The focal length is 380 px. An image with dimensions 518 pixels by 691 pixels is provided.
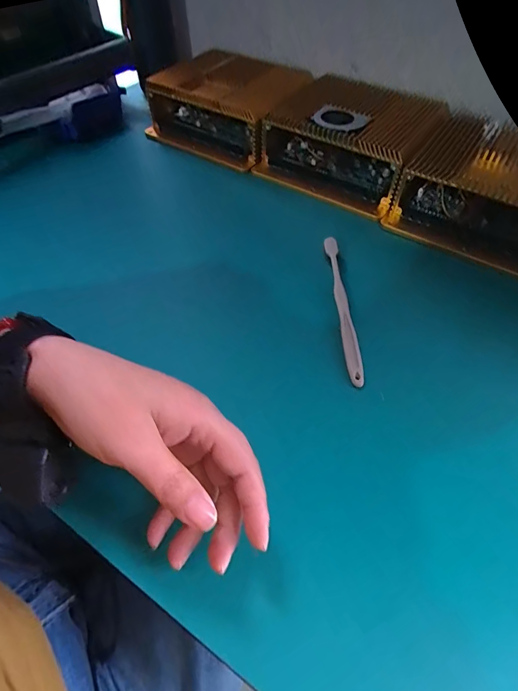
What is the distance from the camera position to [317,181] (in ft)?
1.552

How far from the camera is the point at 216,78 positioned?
0.516 meters

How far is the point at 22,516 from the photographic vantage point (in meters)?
0.397

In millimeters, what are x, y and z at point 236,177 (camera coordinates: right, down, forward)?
(-29, -220, 503)

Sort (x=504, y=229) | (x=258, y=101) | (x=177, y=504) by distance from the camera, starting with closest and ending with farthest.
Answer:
1. (x=177, y=504)
2. (x=504, y=229)
3. (x=258, y=101)

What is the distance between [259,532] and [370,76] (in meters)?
0.639

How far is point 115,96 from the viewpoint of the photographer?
53.5 cm

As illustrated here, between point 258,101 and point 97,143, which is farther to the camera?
point 97,143

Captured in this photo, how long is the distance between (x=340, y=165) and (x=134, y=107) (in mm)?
357

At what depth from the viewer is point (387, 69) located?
0.580m

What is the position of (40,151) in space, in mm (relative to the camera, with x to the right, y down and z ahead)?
(-310, -274, 546)

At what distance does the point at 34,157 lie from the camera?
54.7cm

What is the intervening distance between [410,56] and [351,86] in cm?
13.6

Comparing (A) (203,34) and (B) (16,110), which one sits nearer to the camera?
(B) (16,110)

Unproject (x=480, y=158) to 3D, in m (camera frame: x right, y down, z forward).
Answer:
(0.237, -0.200, 0.413)

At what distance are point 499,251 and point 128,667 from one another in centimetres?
52.6

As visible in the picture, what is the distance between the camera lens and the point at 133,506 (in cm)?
25.6

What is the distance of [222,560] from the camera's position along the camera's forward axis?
21.6 centimetres

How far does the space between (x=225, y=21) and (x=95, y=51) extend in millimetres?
261

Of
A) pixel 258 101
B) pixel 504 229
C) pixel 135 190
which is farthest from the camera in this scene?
pixel 135 190

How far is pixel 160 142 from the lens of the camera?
546 millimetres

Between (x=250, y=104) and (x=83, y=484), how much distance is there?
0.486m

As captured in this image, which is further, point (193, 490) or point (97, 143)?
point (97, 143)
